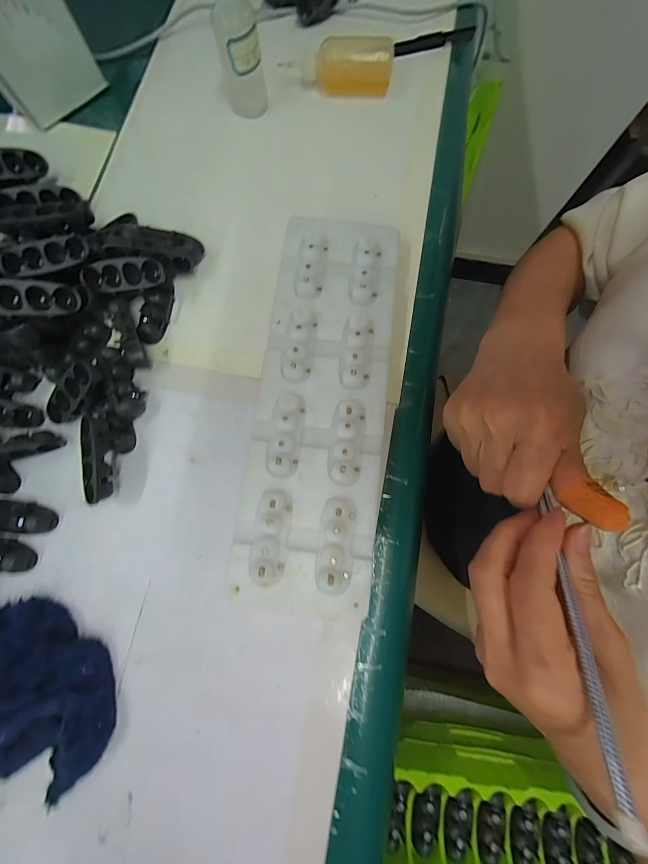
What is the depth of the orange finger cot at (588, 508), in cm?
15.6
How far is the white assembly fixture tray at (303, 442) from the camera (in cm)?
25.1
